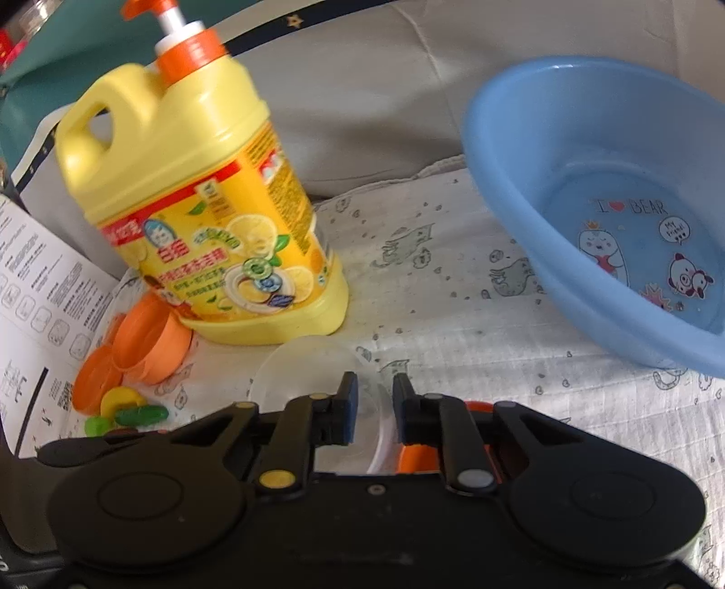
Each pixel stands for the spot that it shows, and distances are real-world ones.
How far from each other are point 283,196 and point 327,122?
0.139m

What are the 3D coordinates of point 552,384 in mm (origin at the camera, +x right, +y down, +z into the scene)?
(104, 51, 174)

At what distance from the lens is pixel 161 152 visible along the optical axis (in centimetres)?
12.5

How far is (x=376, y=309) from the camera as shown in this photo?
0.243 m

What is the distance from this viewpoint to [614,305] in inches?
3.84

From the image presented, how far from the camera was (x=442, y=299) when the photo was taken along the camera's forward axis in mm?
233

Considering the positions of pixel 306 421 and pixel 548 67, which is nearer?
pixel 306 421

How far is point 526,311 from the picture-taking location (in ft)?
0.676

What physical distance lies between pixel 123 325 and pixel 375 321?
0.271 metres

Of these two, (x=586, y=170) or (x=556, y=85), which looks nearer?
(x=556, y=85)

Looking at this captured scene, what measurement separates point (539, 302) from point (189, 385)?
0.278 m

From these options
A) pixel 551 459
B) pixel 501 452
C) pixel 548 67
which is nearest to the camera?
pixel 551 459

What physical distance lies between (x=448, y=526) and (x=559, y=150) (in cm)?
28.8

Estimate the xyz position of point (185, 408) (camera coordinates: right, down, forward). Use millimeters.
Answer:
(-158, 91, 236)

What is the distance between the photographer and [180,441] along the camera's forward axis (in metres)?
0.068

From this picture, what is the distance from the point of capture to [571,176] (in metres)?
0.246

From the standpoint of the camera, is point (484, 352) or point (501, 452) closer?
point (501, 452)

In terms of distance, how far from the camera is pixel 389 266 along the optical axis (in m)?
0.260

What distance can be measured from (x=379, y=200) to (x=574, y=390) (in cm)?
20.5

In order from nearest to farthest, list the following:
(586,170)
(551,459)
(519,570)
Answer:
(519,570) → (551,459) → (586,170)

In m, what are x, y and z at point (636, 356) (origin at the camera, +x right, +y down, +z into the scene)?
(0.150, 0.033, 0.149)

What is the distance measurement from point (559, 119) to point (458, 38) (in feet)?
0.351

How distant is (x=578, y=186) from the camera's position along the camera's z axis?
0.790ft
